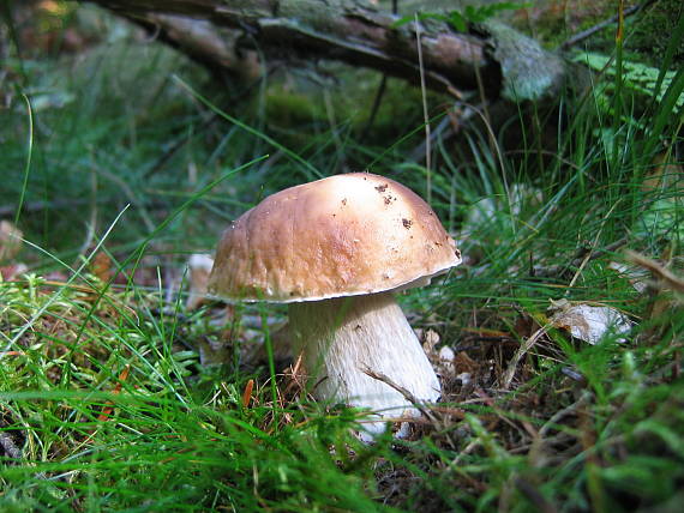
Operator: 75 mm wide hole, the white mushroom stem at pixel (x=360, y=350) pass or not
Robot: yes
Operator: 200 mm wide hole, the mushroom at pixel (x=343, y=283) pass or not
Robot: yes
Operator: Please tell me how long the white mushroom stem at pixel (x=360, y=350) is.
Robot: 85 mm
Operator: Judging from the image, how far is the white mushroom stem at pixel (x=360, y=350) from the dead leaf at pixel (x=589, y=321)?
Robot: 105 mm
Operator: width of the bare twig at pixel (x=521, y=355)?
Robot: 3 mm
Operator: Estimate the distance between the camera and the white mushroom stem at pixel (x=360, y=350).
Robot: 279 mm
